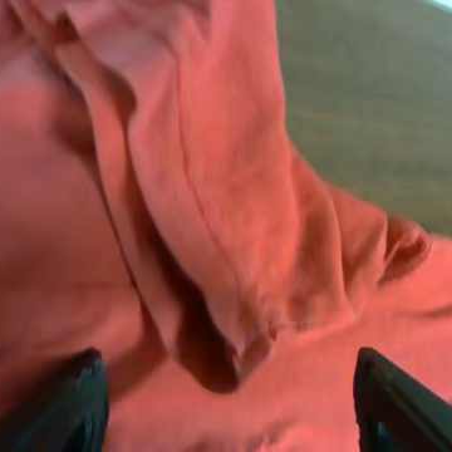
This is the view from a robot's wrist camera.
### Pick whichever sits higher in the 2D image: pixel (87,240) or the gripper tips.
pixel (87,240)

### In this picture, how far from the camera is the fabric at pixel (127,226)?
4.6 in

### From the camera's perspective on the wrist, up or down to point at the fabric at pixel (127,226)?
up

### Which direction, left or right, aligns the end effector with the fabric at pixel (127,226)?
left

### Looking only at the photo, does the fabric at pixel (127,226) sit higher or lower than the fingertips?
higher

